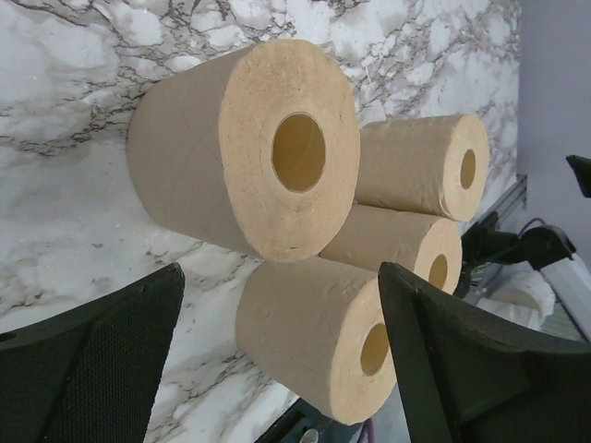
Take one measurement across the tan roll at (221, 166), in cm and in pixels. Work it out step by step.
True size ≈ 14.3 cm
Edges: (136, 189), (358, 131)
Size in the image = √((358 - 136)² + (189 - 131)²) = 229 px
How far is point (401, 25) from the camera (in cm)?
42.6
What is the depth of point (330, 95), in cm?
19.8
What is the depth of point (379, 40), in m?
0.400
